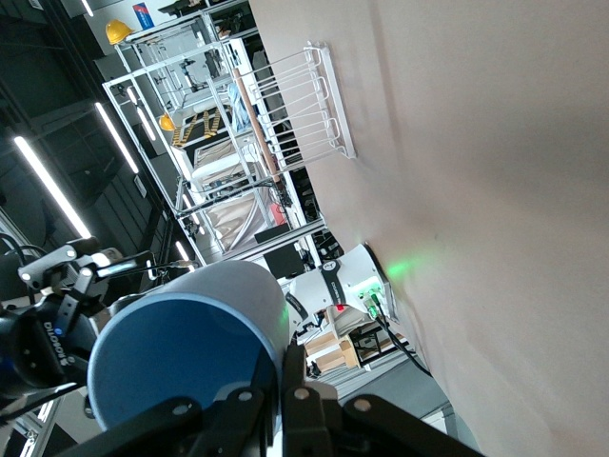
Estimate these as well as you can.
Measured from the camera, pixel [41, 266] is 40.2 centimeters away.
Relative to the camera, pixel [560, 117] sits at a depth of 26.8 centimeters.
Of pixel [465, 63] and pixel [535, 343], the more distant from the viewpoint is pixel [535, 343].
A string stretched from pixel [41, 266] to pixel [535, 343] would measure 55.6 centimeters.
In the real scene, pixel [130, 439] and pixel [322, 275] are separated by 93.1 centimeters, point to point.
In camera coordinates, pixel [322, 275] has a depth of 101.9 centimeters.
